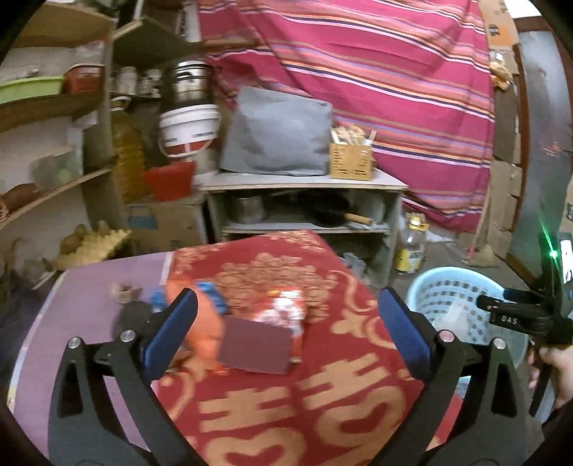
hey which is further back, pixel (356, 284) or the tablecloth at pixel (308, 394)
pixel (356, 284)
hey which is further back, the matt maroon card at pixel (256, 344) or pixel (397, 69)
pixel (397, 69)
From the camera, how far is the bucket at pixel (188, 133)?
84.9 cm
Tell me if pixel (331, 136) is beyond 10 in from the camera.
yes
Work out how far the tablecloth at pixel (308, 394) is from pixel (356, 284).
21.1 cm
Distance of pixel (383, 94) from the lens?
91.1 cm
